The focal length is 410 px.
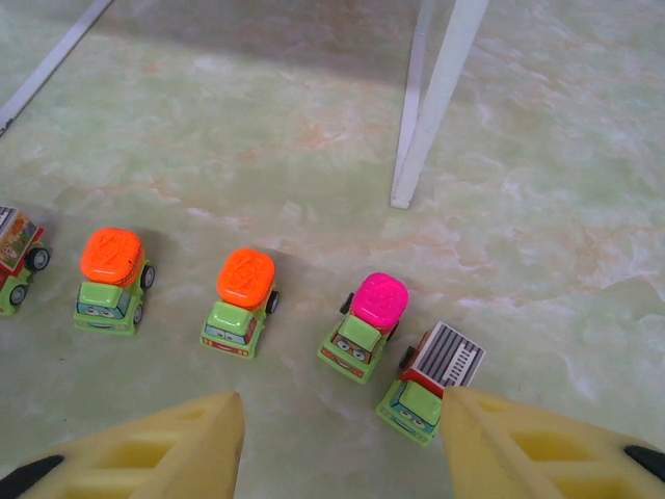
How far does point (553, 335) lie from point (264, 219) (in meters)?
0.189

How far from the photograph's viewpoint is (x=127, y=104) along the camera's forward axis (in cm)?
29.9

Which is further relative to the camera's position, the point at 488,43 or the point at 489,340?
the point at 488,43

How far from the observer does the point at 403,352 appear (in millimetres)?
224

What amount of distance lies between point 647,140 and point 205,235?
356 mm

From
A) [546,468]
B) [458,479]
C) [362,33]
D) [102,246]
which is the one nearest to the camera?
[546,468]

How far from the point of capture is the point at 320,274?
0.243 meters

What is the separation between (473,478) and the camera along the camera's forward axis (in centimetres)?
7.4

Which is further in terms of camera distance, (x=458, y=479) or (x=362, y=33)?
(x=362, y=33)

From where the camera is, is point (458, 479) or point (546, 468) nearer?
point (546, 468)

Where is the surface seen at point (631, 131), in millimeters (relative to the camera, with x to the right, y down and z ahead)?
(246, -99, 333)

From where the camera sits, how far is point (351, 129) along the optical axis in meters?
0.306

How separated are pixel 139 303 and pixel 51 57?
0.236 meters

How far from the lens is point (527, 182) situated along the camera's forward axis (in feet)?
0.968

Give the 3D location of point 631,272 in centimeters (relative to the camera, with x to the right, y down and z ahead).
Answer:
(19.5, 1.5, 26.4)

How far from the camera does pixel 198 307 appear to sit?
0.744 feet

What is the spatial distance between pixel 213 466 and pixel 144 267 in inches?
6.80

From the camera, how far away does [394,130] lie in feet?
1.016

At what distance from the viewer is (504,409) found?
7.7cm

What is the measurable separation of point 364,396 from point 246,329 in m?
0.071

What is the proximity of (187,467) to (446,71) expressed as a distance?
17.5 centimetres

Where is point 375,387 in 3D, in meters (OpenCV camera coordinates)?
(0.021, 0.072, 0.214)

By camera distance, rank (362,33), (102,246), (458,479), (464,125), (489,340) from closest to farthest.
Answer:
1. (458,479)
2. (102,246)
3. (489,340)
4. (464,125)
5. (362,33)
